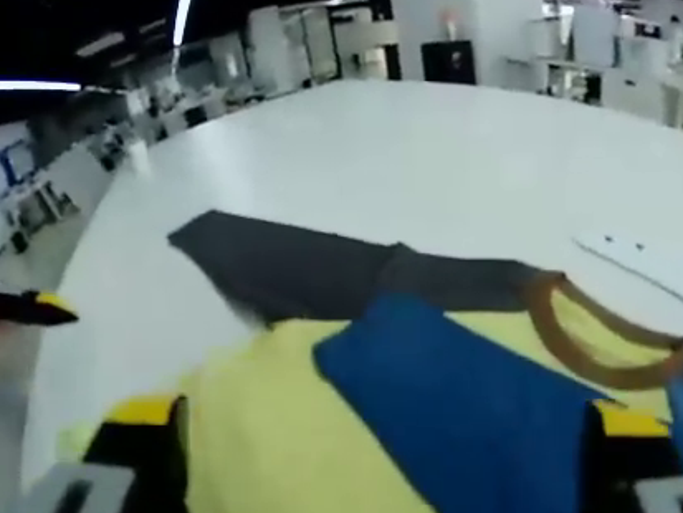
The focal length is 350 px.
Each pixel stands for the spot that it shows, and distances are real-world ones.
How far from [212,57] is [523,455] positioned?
20.465 ft

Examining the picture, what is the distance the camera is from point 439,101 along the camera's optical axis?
34.04 inches

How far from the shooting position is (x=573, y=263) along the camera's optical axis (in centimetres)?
25.2

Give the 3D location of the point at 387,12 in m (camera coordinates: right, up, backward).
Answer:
(0.374, 2.302, -2.663)

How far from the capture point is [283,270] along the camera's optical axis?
33.3 centimetres

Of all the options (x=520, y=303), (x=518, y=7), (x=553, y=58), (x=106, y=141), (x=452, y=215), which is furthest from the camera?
(x=106, y=141)

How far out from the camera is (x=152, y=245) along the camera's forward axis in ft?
1.502

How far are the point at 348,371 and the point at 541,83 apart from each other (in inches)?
116.68

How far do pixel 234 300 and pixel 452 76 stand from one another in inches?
97.65

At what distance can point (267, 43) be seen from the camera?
487.6 centimetres

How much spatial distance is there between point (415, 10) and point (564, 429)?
3.171m

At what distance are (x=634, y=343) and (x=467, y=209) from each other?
9.17 inches

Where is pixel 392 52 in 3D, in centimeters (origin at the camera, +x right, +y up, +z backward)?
(46.8, 204.7, -301.4)

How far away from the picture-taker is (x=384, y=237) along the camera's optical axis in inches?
13.76

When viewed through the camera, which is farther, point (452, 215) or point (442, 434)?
point (452, 215)

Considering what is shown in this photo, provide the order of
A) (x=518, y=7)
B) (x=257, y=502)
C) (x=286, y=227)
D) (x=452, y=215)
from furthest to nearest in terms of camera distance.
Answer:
(x=518, y=7)
(x=286, y=227)
(x=452, y=215)
(x=257, y=502)

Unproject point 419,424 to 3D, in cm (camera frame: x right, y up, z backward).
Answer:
(4.1, -9.5, -17.6)

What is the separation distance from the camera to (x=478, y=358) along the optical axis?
20.2cm

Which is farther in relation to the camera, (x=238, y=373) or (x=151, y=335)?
(x=151, y=335)

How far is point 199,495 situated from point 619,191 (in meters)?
0.517

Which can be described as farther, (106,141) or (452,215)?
(106,141)

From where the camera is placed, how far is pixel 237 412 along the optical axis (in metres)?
0.207

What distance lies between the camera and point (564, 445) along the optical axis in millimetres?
136
